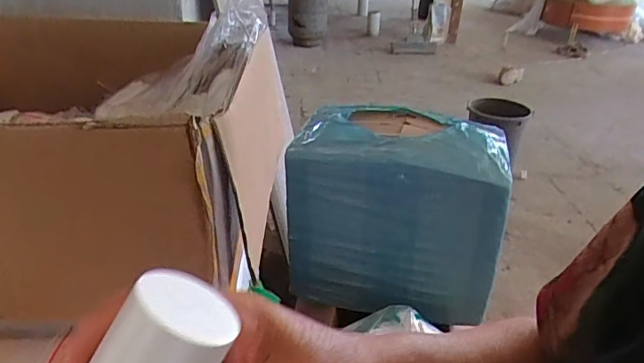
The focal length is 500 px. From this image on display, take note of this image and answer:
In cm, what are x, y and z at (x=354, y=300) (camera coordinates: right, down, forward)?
(7.0, 25.5, 107.1)

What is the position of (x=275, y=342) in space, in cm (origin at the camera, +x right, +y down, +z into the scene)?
(-2.0, 6.8, 21.0)

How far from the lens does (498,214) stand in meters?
0.915

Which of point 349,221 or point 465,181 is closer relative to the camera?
point 465,181

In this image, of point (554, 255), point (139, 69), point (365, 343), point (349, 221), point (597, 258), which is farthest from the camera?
point (554, 255)

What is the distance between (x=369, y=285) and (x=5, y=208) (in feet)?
2.511

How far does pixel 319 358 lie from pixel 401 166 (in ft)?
2.326

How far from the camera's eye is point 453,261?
98.3 centimetres

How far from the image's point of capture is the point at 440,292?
3.336ft

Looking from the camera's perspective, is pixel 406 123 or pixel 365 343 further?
pixel 406 123

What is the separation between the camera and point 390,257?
1.002 meters

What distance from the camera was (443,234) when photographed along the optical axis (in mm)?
956

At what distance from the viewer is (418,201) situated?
0.924 m

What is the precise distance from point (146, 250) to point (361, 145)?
578 millimetres

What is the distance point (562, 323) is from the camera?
293 mm

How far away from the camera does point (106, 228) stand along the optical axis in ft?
1.373

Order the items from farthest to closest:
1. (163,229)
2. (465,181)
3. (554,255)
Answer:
(554,255) > (465,181) > (163,229)

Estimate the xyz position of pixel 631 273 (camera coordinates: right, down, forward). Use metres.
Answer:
(0.154, 0.046, 0.249)

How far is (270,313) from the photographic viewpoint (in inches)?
8.50

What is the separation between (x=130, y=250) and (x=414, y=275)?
68.8 cm

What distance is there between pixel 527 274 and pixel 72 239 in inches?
61.17

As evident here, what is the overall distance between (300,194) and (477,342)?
2.196 ft

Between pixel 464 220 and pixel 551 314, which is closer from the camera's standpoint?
pixel 551 314
